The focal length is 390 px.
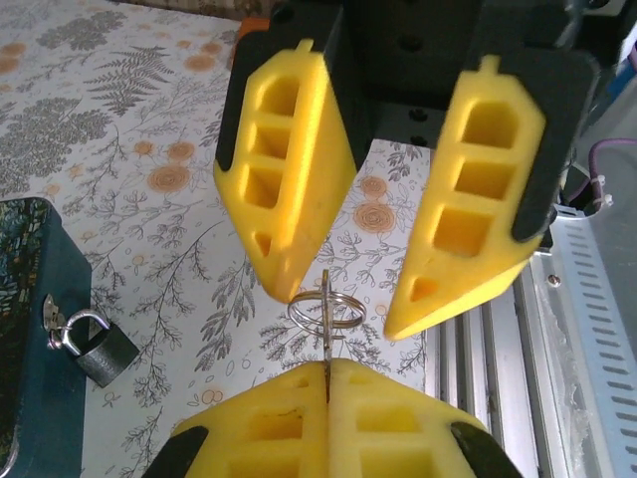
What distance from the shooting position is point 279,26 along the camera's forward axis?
0.338ft

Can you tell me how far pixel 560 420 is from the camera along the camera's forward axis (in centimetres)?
26.5

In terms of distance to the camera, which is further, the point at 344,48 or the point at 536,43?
the point at 344,48

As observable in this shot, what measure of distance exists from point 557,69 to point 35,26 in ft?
2.285

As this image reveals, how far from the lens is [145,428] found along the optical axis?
24.4cm

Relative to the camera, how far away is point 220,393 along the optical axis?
0.260 metres

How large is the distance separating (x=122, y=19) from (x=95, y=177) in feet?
1.117

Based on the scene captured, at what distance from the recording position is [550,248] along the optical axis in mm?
358

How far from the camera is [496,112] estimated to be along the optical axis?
0.084 m

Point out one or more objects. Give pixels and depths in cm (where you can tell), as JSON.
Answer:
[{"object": "padlock", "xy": [98, 346], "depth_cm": 24.4}, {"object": "key", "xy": [326, 351]}]

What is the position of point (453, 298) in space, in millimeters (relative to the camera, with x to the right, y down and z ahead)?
(29, 13, 85)

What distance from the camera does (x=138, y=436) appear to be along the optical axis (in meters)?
0.241

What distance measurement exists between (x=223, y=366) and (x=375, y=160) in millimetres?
258

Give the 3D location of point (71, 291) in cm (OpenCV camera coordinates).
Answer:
(-16.9, 3.5, 25.9)

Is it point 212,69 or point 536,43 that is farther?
point 212,69

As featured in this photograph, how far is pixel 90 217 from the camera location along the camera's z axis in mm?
342

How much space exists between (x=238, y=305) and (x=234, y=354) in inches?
1.54

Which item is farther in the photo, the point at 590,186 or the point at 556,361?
the point at 590,186
